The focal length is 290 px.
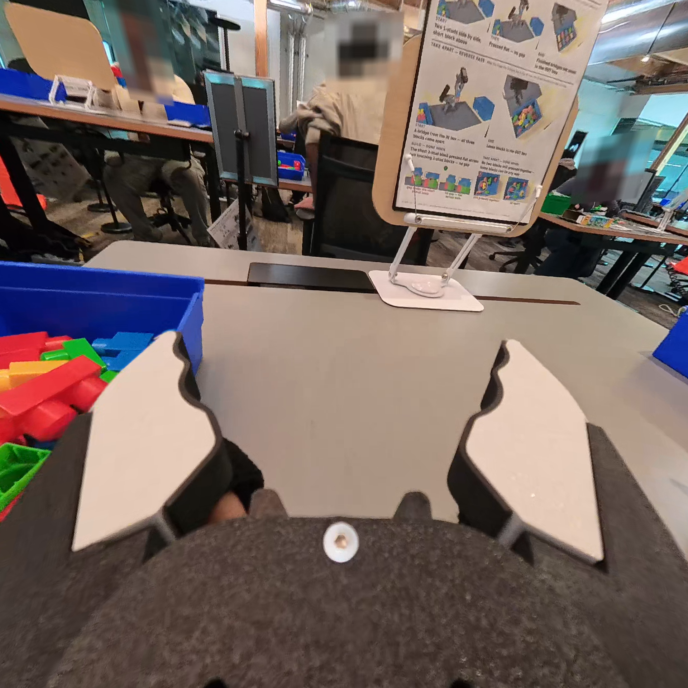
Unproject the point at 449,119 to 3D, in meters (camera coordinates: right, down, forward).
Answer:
(0.160, -0.340, 0.437)

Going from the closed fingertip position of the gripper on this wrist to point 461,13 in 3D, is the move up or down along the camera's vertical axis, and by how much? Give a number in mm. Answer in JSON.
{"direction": "up", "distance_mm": 428}

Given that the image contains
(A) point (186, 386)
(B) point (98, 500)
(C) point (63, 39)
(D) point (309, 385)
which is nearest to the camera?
(B) point (98, 500)

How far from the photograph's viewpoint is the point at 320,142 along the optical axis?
929mm

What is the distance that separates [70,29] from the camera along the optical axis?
1.259 meters

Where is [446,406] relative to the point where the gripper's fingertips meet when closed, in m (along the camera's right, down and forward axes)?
(0.128, 0.088, 0.217)

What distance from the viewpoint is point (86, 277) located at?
0.295 meters

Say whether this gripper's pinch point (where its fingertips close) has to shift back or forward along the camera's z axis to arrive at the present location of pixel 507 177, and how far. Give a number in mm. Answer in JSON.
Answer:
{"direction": "forward", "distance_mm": 360}

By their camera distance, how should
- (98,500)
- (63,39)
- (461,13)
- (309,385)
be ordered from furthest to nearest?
(63,39) > (461,13) > (309,385) > (98,500)

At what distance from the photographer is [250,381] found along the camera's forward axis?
34.4 centimetres

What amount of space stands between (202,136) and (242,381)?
1539 mm

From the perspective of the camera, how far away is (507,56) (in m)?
0.418

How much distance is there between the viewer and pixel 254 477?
21.6 centimetres

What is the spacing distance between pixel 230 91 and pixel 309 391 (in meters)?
1.138

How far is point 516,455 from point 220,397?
0.307m

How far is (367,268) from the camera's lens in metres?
0.696

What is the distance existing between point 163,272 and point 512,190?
64.5cm

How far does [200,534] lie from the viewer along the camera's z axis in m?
0.050

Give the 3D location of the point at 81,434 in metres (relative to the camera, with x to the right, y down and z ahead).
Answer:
(-0.065, 0.022, 0.071)

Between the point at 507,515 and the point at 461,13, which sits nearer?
the point at 507,515

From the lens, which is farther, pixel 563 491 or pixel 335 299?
pixel 335 299

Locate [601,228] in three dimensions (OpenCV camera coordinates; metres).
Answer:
(1.808, -0.808, 2.024)

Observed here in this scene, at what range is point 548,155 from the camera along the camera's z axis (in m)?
0.504

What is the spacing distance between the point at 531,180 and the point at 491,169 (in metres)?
0.091

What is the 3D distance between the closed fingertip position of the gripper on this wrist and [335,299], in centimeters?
40.7

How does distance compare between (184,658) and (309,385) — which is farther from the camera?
(309,385)

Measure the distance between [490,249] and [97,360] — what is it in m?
4.439
